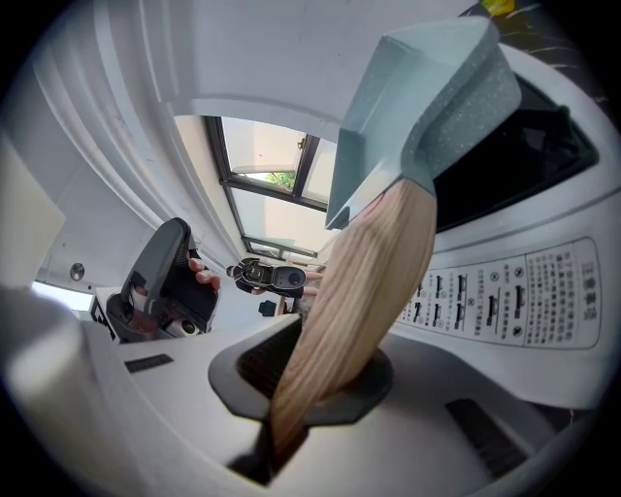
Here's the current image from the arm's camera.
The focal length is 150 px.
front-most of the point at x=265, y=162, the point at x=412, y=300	the point at x=412, y=300
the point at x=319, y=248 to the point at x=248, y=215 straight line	4.9 feet
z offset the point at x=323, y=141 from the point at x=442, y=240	3.0 feet
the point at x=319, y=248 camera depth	9.8 feet
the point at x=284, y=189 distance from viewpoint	5.2 feet
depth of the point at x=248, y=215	7.2 feet
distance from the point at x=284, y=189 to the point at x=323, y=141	2.4 feet
